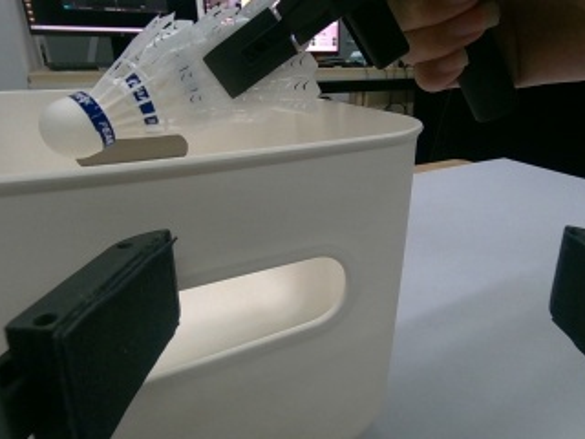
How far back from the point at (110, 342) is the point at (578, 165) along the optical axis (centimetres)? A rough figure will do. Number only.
101
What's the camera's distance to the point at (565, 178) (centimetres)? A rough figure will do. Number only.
57
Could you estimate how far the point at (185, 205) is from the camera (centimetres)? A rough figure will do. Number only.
10
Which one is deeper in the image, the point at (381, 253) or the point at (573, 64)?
point at (573, 64)
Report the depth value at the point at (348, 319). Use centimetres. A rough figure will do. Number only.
14
